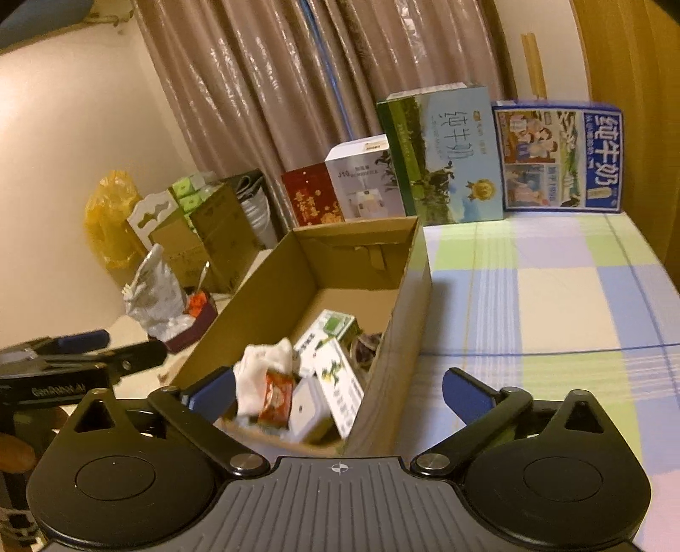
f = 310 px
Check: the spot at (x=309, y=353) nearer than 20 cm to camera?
No
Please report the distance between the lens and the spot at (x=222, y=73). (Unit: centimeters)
131.7 cm
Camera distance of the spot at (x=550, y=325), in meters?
0.361 m
